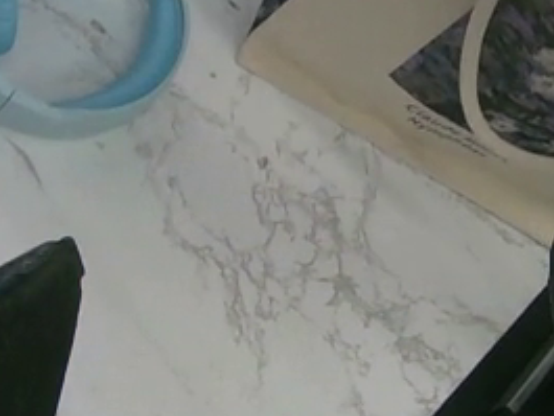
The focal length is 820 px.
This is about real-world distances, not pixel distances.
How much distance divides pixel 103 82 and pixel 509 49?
11.46 inches

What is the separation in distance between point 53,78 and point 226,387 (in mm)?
246

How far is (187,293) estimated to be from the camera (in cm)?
56.3

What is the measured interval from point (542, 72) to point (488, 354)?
24.2 cm

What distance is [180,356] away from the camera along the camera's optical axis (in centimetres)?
54.2

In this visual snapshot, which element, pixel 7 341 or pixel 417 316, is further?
pixel 417 316

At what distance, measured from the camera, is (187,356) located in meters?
0.54

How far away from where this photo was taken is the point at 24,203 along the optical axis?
53.5cm

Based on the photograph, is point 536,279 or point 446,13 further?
point 536,279

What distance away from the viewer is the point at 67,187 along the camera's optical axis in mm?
553

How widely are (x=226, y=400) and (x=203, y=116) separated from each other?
0.703ft

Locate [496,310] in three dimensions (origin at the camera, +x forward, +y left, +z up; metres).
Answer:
(0.688, -0.185, -0.085)

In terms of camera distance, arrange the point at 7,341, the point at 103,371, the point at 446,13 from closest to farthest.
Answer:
the point at 7,341 → the point at 103,371 → the point at 446,13

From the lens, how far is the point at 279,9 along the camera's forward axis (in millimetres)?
682

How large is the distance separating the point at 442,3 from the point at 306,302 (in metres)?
0.23

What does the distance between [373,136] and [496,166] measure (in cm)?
10.7

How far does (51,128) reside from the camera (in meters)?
0.54

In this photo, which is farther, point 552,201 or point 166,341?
point 552,201

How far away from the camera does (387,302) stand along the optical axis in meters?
0.64

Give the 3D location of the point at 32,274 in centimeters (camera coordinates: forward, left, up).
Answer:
(12.9, 3.8, -1.0)

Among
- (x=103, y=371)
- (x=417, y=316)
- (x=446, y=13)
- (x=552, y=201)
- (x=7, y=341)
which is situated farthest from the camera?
(x=552, y=201)

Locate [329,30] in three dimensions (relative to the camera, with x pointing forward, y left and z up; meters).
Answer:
(0.621, -0.040, 0.137)

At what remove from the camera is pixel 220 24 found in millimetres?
678
